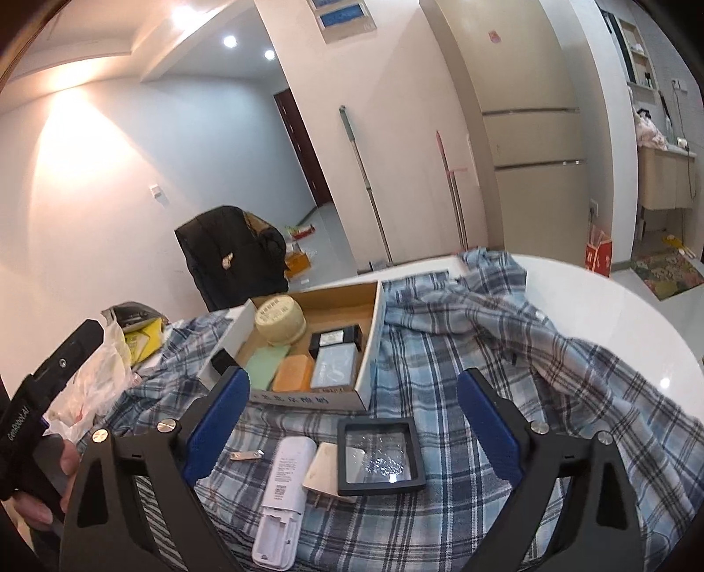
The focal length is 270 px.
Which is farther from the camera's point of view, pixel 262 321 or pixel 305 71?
pixel 305 71

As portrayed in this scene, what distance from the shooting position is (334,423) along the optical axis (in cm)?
25.2

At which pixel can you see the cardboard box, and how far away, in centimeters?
(370,352), 28.2 centimeters

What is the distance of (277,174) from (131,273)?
2.60 m

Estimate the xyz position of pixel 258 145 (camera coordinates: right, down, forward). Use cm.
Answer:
(-121.7, -194.2, 302.1)

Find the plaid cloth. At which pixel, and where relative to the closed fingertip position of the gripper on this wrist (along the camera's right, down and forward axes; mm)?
[462, 352], offset (124, 29, 151)

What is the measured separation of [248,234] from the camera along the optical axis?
1.47m

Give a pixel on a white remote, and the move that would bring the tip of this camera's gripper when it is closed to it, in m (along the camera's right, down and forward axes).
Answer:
(286, 489), offset (-0.057, 0.133, 0.056)

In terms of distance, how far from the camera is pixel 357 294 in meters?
0.40

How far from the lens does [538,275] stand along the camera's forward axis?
0.33 meters

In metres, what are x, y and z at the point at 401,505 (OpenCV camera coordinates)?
(0.041, 0.171, 0.167)

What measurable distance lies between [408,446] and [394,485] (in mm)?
42

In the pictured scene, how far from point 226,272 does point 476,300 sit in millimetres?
1503

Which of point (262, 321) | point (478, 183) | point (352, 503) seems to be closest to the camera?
point (352, 503)

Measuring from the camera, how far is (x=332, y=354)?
1.039 feet

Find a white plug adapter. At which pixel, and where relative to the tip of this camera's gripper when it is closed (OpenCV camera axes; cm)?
(324,471), offset (-2.4, 11.5, 6.5)

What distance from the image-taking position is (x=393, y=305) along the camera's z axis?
1.253 feet

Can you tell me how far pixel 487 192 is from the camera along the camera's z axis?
1.26 metres

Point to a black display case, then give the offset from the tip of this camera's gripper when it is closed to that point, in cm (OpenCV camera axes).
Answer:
(381,456), offset (2.6, 10.9, 8.2)

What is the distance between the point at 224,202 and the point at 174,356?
2.40 m

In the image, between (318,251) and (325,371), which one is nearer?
(325,371)

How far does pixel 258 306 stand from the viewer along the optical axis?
459mm

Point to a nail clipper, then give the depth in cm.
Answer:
(245, 454), 24.4 cm
